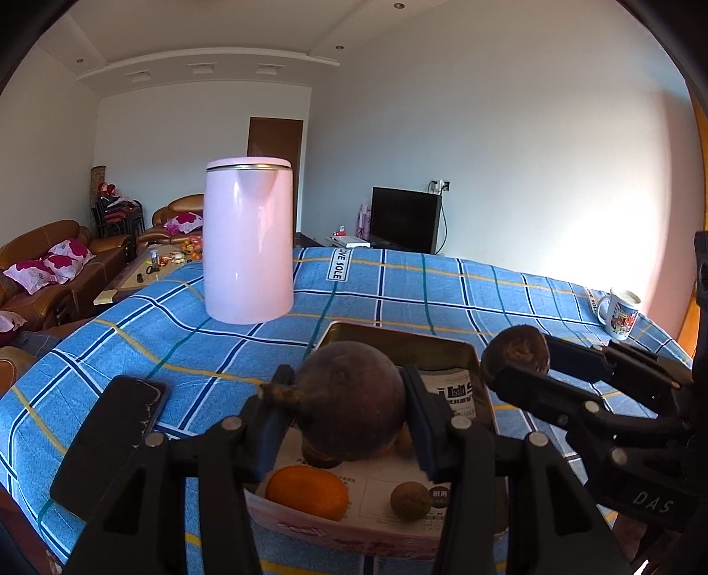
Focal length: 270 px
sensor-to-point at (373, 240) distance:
225 centimetres
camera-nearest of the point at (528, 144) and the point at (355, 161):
The point at (528, 144)
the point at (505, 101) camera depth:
105 centimetres
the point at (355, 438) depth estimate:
8 centimetres
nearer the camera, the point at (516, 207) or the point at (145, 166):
The point at (516, 207)
